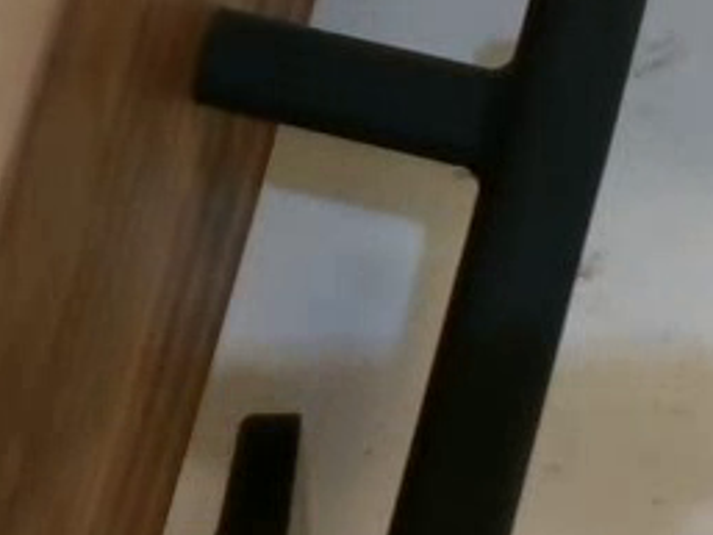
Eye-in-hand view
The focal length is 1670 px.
Operator: distance from camera to pixel 481,469? A rough figure will do. Spell it out.
Robot: two hundred three millimetres
Operator: Distance between pixel 123,81 and the black bar handle at 545,248 please
A rough figure will do. Spell it out.
Robot: fifty-five millimetres
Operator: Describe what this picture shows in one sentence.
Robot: A close-up of a black bar handle attached to a brown wooden panel, with a pale, smudged surface behind it and another dark piece at the bottom edge.
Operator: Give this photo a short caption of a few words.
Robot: Black bar handle on brown wood
Operator: What's the range from the camera to the black bar handle at 545,248? A rough figure will do. Spell it out.
Robot: two hundred six millimetres
Operator: Ranking pixel 220,115 and pixel 123,81 by distance from the camera, which comes out farther?
Robot: pixel 220,115
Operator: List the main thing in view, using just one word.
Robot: Handle
